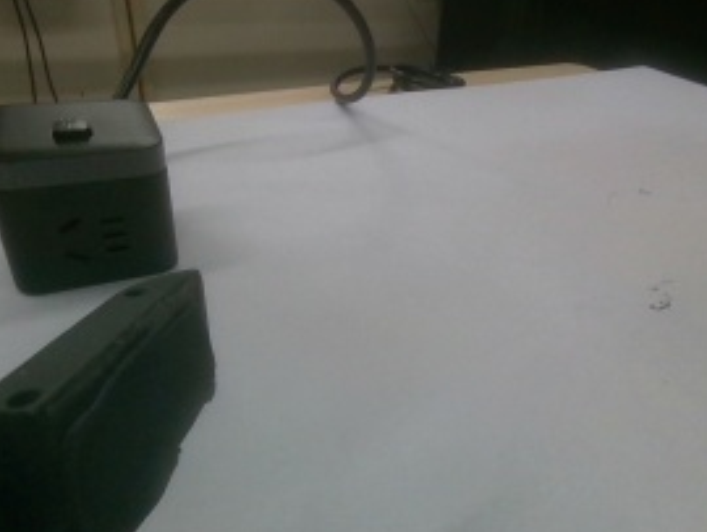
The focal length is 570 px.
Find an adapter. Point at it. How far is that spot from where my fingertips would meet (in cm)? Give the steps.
Where the fingertips would meet: at (467, 292), depth: about 11.4 cm
Adapter: at (69, 155), depth: about 20.0 cm
Forward = object depth - fingertip depth = 20.0 - 11.4 = 8.6 cm
Right of the fingertips: about -13.4 cm
Down from the fingertips: about -4.2 cm
Straight-line distance = sqrt(forward^2 + right^2 + down^2) = sqrt(8.6^2 + (-13.4)^2 + (-4.2)^2) = 16.5 cm
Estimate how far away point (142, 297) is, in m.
0.077
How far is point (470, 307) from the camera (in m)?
0.244
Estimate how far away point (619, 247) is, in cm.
30.3
